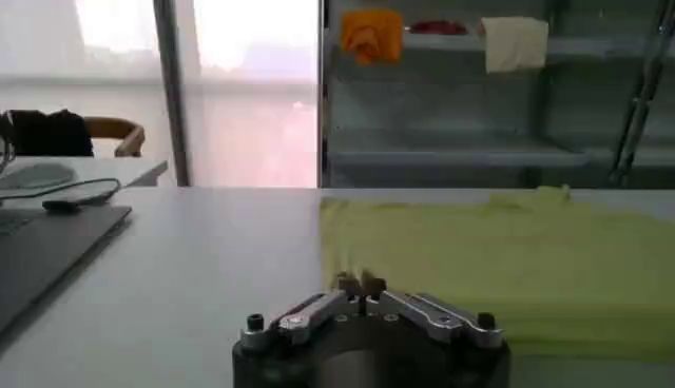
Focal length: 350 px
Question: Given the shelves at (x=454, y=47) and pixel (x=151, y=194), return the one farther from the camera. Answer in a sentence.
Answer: Comparing pixel (x=151, y=194) and the shelves at (x=454, y=47), the more distant object is the shelves at (x=454, y=47).

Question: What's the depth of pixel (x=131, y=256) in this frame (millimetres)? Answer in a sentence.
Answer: Along the camera's viewing axis, pixel (x=131, y=256) is 381 millimetres out.

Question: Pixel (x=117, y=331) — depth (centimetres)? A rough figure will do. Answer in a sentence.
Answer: Seen from the camera, pixel (x=117, y=331) lies at a depth of 27 centimetres.

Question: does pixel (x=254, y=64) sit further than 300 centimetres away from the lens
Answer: No

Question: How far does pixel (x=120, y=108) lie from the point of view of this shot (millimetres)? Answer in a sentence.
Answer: Relative to the camera, pixel (x=120, y=108) sits at a depth of 1658 millimetres.

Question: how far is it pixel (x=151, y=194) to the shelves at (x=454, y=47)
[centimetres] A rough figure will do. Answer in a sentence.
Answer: distance from pixel (x=151, y=194) to the shelves at (x=454, y=47) is roughly 96 centimetres

